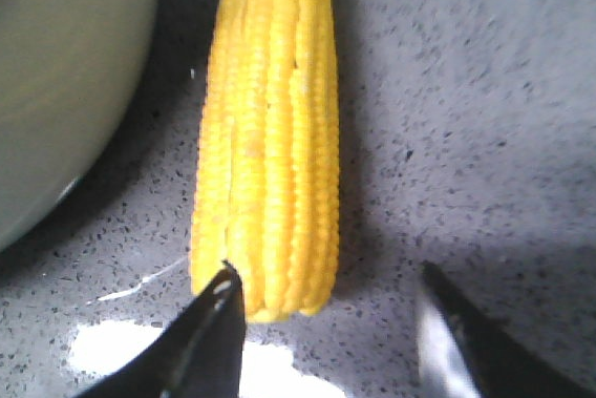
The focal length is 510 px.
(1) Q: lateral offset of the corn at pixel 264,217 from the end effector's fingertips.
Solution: Left 19 mm
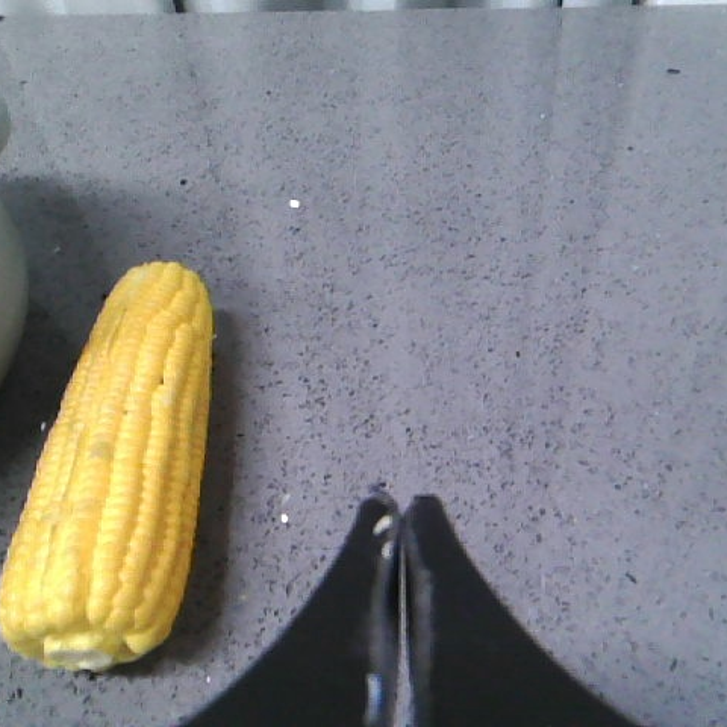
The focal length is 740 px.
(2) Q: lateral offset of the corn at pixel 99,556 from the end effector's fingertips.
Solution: Left 82 mm
